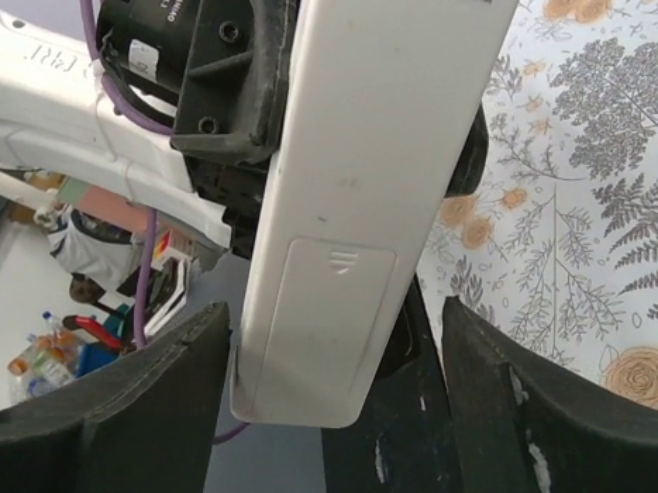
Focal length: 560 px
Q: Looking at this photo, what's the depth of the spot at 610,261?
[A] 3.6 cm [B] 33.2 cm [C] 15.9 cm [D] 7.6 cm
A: B
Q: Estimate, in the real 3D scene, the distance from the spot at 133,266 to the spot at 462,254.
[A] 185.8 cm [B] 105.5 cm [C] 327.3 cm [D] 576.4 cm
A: B
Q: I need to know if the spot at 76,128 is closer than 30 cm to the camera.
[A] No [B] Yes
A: A
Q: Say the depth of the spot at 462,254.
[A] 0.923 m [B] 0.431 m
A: B
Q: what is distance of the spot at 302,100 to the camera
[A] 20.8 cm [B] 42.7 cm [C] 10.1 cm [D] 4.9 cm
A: C
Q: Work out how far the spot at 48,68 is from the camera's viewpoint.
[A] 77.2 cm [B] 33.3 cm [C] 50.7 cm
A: B
